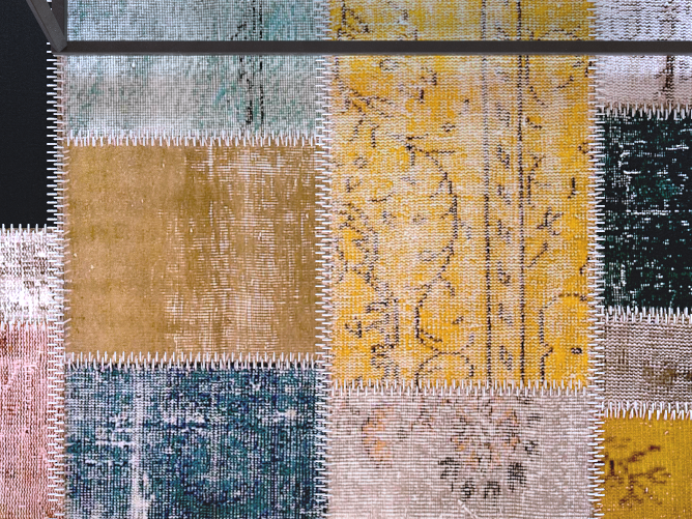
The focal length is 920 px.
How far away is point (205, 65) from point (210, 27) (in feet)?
0.14

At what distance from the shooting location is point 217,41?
984 millimetres

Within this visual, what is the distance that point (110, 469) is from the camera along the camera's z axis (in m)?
1.02

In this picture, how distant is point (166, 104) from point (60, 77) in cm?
12

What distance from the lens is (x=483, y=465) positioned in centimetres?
103

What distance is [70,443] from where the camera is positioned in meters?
1.02

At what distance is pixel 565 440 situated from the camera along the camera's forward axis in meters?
1.03

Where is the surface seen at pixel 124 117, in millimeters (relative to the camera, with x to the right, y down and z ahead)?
(-245, -157, 1010)

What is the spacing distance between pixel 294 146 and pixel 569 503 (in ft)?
1.64

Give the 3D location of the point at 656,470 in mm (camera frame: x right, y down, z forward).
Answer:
(344, 235, 1035)

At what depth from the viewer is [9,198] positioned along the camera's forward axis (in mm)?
1008

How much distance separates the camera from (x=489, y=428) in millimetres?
1030

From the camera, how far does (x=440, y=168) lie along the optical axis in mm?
1021

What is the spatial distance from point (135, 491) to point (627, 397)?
0.56 metres

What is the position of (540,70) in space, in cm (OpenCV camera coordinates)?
(22, -21, 102)

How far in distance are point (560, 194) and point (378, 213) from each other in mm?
204

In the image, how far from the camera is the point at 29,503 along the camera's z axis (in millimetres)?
1018

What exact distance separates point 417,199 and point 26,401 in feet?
1.61
